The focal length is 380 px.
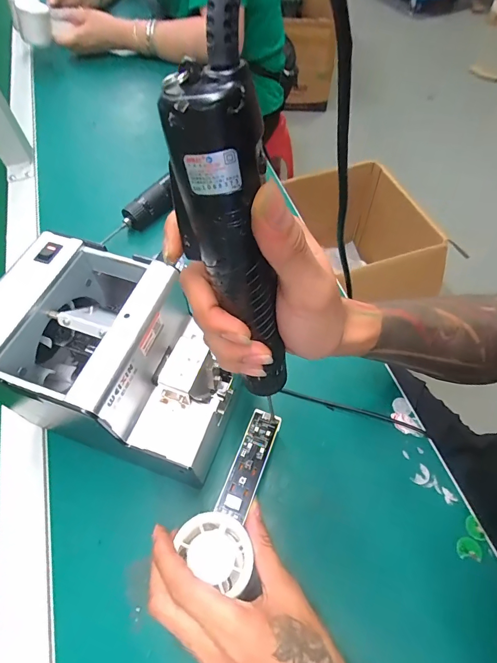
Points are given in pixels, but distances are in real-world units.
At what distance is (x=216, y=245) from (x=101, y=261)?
17.0 cm

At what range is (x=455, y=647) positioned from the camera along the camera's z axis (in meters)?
0.28

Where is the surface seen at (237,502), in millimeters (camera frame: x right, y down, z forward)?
(-8, 133, 294)

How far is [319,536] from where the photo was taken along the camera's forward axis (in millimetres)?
322

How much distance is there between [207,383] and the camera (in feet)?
1.00

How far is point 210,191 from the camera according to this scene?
151 millimetres

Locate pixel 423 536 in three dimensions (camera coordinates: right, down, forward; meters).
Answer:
(0.148, 0.174, 0.319)

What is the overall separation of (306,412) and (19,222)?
481 millimetres

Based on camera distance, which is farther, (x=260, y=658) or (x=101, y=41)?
(x=101, y=41)

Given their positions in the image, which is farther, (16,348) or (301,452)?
(301,452)

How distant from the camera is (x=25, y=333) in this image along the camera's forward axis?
277mm

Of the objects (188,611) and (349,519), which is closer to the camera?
(188,611)

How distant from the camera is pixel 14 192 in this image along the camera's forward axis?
0.57m

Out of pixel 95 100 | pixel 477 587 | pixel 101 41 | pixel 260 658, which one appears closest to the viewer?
pixel 260 658

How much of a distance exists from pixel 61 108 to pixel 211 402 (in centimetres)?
94.8

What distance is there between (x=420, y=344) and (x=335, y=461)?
13.7 cm

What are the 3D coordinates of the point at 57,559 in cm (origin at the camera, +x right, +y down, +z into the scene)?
(-15.9, 18.8, 31.2)

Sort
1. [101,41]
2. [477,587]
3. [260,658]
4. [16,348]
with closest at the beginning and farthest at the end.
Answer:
[260,658] → [16,348] → [477,587] → [101,41]

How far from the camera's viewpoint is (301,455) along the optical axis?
351 millimetres

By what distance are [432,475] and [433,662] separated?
133mm

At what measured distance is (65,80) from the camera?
2.851 feet

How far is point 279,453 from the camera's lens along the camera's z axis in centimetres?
35.1

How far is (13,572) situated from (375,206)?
1324 millimetres
